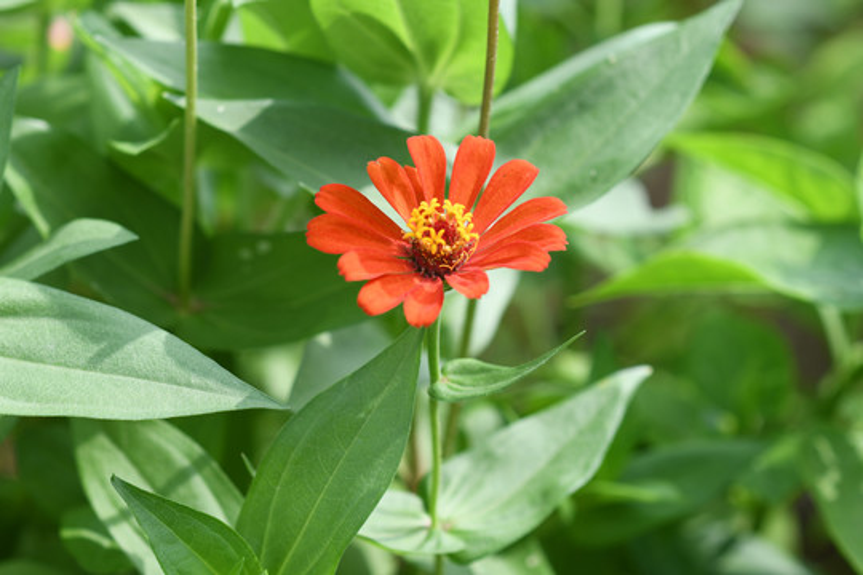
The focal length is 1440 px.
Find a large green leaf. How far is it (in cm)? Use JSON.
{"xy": [307, 138], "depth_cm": 31.6}
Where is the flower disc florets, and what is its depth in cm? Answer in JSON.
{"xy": [440, 237], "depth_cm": 27.6}
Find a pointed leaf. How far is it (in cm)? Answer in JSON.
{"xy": [531, 467], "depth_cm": 32.4}
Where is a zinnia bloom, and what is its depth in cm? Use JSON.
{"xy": [435, 229], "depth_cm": 28.0}
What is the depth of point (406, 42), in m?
0.32
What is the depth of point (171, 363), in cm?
27.0
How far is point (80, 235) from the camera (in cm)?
30.1
